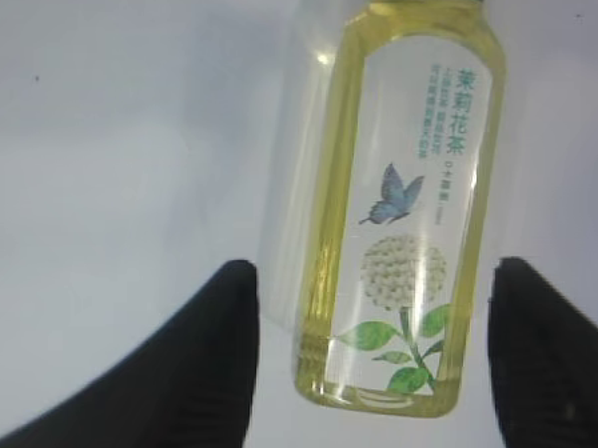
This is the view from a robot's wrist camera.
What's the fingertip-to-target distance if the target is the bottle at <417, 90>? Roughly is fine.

about 4 inches

